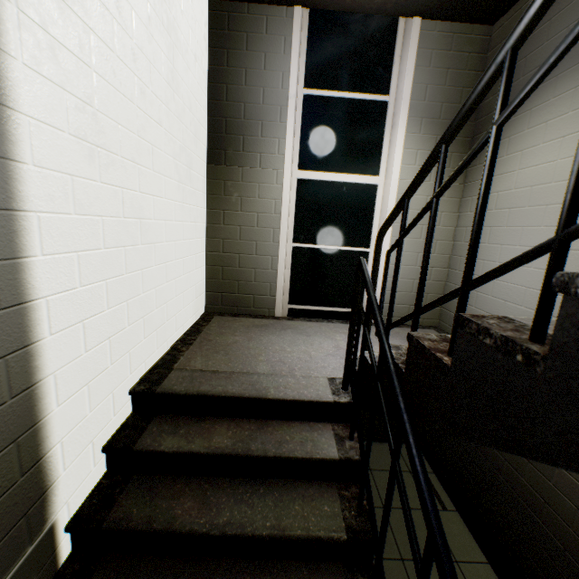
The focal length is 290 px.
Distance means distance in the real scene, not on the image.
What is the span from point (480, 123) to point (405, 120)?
0.80 meters

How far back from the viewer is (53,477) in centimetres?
128

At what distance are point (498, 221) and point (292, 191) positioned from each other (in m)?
2.19

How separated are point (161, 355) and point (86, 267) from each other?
118cm

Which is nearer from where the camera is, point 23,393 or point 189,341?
point 23,393

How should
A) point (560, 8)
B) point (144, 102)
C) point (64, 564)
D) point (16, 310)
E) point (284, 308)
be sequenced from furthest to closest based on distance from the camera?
point (284, 308)
point (560, 8)
point (144, 102)
point (64, 564)
point (16, 310)

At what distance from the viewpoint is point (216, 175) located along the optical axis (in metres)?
3.34

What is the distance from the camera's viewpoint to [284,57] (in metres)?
3.11

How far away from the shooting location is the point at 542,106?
2396 millimetres

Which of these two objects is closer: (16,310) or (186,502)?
(16,310)

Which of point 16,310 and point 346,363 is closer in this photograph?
point 16,310

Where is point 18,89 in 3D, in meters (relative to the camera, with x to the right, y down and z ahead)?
(-0.93, -0.69, 1.00)

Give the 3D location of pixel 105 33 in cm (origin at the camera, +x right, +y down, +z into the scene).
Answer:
(-91, -126, 143)

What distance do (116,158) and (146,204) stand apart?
15.5 inches

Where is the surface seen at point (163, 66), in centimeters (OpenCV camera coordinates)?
(-90, -160, 207)

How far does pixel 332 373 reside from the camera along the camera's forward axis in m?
2.30

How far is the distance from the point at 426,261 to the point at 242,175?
2673mm

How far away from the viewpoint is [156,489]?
159 centimetres

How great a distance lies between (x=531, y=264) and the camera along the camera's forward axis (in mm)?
2400

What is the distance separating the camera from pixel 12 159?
991 mm

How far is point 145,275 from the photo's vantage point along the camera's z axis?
201 centimetres

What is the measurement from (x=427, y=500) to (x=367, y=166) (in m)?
3.43

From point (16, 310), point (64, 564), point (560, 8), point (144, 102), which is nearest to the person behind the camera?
point (16, 310)
